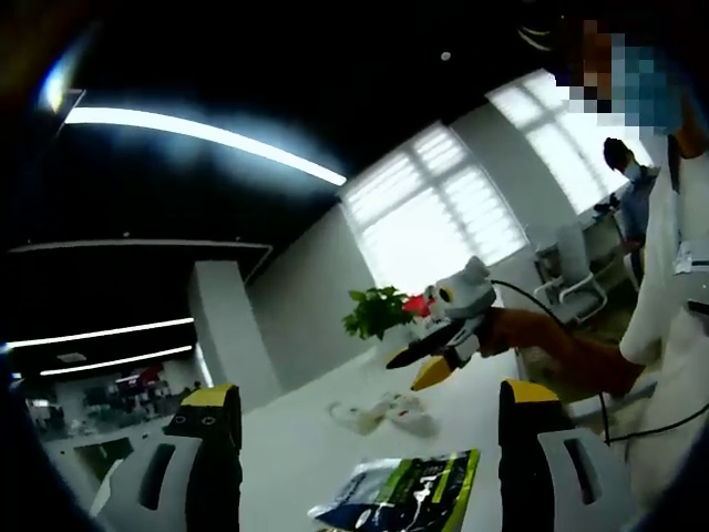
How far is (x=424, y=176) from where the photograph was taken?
7.962ft

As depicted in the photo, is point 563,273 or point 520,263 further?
point 520,263

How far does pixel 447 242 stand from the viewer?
2.360m

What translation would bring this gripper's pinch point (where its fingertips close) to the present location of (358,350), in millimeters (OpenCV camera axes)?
(-94, 830, 2696)

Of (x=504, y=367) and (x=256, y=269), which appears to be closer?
(x=504, y=367)

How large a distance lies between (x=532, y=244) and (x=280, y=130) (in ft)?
8.645

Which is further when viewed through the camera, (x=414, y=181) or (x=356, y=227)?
(x=356, y=227)

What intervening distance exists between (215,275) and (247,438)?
2884 mm

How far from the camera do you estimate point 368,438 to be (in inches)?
12.31

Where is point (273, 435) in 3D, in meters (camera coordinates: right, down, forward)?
(-0.232, 0.387, 0.458)

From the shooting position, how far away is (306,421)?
0.509 meters

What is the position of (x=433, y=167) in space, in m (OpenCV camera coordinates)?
(0.763, -1.262, 2.366)

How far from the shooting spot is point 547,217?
68.96 inches

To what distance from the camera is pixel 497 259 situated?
2097 mm

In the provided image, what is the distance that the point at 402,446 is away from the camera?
25.1cm

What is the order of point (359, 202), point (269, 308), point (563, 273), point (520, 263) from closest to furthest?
point (563, 273), point (520, 263), point (359, 202), point (269, 308)

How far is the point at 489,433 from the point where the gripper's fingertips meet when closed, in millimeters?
192

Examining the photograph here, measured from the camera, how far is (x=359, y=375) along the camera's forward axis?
89.9 cm

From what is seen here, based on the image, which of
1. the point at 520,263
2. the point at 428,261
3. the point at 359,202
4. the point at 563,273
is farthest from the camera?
the point at 359,202

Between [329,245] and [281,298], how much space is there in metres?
1.200

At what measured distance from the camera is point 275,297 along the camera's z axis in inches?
139.95

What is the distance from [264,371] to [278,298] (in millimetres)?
1244

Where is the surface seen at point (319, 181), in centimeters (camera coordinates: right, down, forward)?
(-60.2, -127.1, 280.7)

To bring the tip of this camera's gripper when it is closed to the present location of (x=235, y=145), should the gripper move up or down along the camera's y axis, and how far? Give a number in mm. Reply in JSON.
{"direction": "up", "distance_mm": 1092}

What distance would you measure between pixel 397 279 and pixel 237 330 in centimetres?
210.0

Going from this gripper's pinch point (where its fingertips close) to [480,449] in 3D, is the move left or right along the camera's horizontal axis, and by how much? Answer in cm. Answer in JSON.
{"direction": "right", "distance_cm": 11.9}

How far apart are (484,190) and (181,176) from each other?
3.153m
